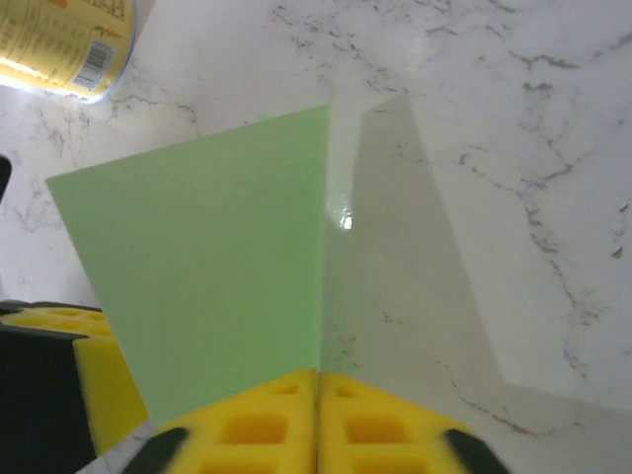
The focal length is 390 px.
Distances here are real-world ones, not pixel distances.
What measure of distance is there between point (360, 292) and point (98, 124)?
191mm

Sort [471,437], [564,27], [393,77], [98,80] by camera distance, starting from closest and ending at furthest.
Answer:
[471,437], [564,27], [393,77], [98,80]

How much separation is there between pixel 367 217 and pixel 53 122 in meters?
0.24

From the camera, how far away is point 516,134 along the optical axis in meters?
0.10

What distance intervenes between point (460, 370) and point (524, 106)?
73mm

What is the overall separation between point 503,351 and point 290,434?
0.214ft

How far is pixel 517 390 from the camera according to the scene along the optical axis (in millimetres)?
98

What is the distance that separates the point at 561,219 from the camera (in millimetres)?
95

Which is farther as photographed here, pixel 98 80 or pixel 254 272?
pixel 98 80

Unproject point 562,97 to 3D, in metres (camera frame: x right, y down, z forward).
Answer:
(0.062, -0.036, 0.096)

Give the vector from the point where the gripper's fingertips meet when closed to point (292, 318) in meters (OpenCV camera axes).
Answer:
(-0.008, -0.011, 0.033)

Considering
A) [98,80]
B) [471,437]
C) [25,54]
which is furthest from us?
[98,80]

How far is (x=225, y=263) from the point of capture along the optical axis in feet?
0.40

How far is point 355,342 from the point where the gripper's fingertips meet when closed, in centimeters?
3.4

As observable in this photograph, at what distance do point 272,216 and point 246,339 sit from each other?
0.04m

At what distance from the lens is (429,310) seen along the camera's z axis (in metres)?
0.11

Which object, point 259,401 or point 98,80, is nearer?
point 259,401

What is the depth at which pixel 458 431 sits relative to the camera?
0.06m

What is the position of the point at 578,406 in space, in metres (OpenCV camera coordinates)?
(0.062, 0.039, 0.091)

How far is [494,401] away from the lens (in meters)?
0.10

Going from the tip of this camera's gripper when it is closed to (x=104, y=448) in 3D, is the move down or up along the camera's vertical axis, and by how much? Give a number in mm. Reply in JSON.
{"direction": "down", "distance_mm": 26}

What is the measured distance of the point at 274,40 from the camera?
0.15 metres

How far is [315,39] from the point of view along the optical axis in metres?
0.14

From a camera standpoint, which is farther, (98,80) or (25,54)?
(98,80)

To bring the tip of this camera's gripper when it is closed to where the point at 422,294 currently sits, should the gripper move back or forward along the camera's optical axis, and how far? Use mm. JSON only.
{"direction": "forward", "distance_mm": 20}

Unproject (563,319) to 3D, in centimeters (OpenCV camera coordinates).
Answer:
(6.0, 1.9, 9.4)

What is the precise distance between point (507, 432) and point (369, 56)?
0.386 ft
